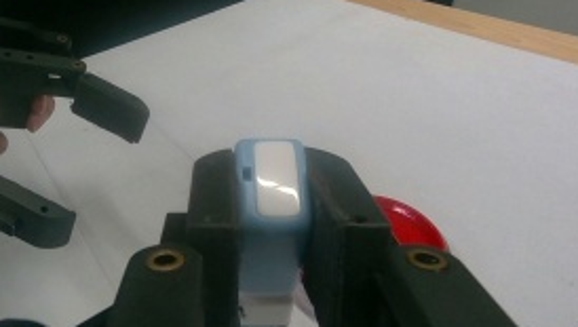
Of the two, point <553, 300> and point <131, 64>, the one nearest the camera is point <553, 300>.
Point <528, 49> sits 46 centimetres from the camera.
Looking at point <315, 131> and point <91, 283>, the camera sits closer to point <91, 283>.
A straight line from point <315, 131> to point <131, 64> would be 23 centimetres long.
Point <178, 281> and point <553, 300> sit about 22 centimetres from each other.
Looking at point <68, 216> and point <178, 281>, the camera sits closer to point <178, 281>.
